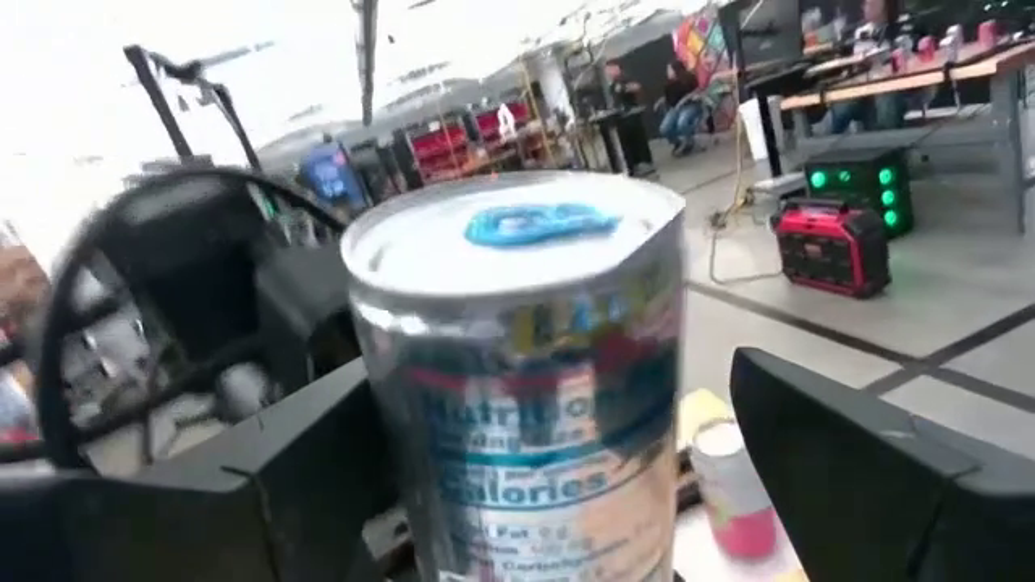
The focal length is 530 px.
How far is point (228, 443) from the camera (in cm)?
6.6
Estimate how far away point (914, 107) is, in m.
2.226
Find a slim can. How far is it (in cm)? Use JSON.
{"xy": [502, 362], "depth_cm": 7.4}
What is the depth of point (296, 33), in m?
3.114
